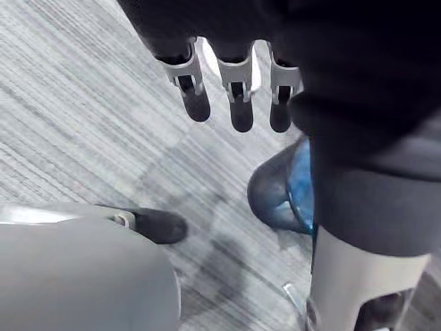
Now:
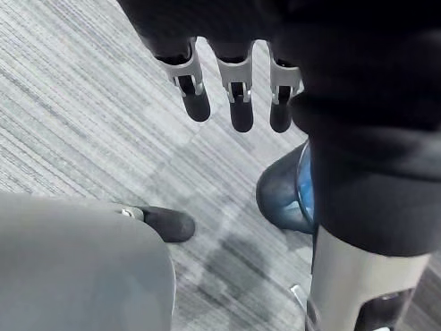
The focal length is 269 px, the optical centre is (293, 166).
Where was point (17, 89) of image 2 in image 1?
[0, 90]
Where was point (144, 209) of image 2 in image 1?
[135, 212]
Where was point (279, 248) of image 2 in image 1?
[271, 247]
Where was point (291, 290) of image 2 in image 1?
[283, 288]
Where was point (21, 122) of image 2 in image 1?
[4, 124]
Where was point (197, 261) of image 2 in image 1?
[189, 262]
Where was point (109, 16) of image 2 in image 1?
[94, 14]
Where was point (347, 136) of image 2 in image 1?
on the gripper
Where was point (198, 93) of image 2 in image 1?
on the gripper
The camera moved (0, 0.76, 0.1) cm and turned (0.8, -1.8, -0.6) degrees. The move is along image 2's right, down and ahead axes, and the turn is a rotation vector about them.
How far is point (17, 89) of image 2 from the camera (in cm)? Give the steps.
Match in image 1: (0, 90)
Lens distortion: too large to triangulate
Depth ≈ 47.6 cm
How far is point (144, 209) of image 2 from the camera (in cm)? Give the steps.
Match in image 1: (135, 212)
Lens distortion: small
Corrected for the turn = (135, 212) rotated by (-0.8, 1.8, 0.6) degrees = (145, 213)
Parallax in y = 213 - 209 = 4 px, too small to triangulate
Depth ≈ 50.9 cm
